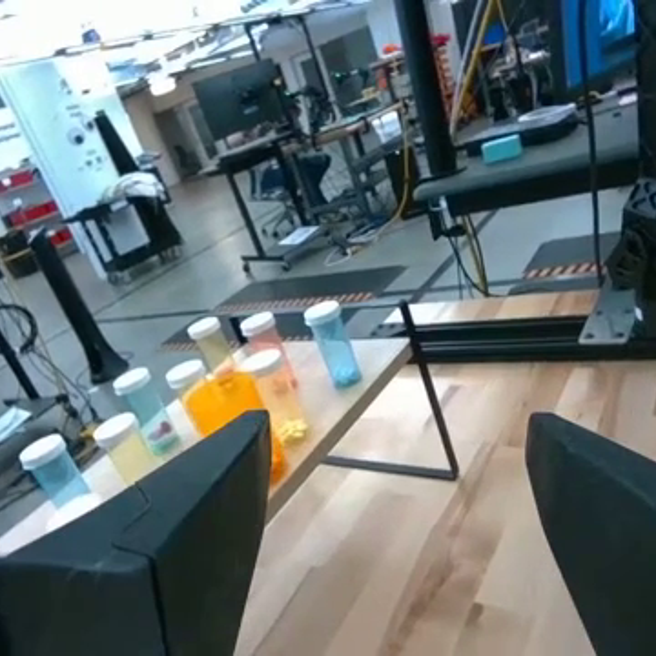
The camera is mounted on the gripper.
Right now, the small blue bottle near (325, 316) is 0.32 m from the gripper tips.
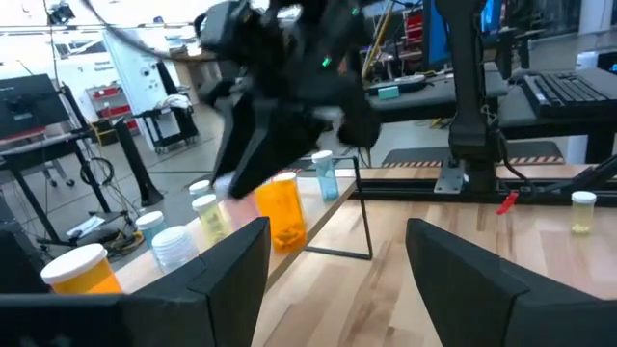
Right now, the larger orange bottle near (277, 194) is 0.21 m from the gripper tips.
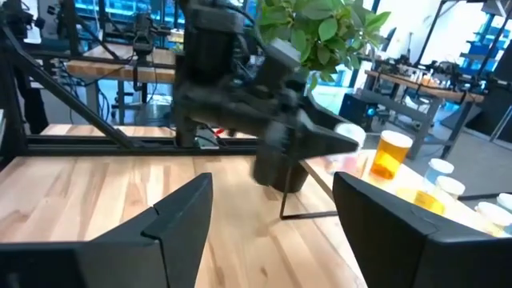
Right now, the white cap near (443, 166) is 0.33 m from the gripper tips.
